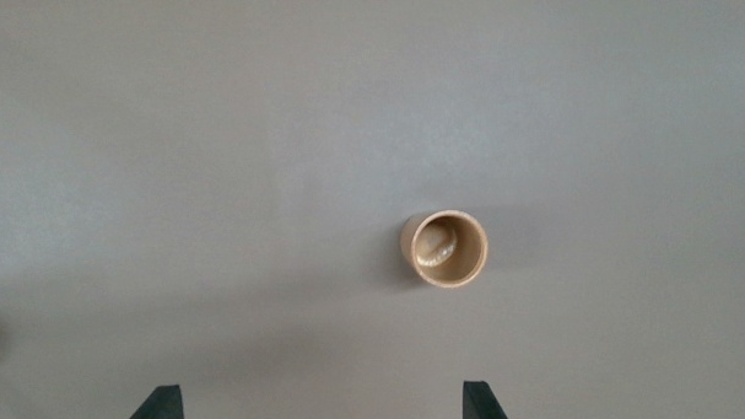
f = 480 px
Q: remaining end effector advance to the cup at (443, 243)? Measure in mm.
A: The cup at (443, 243): 431 millimetres.
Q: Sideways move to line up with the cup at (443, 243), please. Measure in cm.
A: Best guess: 12.6 centimetres right.
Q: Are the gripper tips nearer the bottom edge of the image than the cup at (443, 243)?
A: Yes.
